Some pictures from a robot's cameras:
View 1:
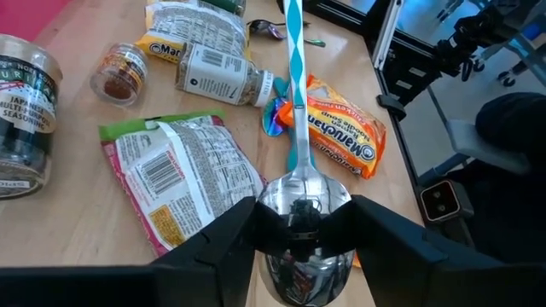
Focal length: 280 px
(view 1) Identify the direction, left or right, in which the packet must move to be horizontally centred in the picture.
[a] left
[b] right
[b]

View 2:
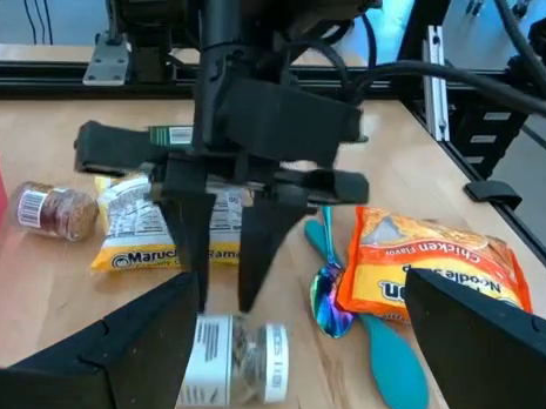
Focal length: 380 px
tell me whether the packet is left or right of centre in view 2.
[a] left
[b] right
[b]

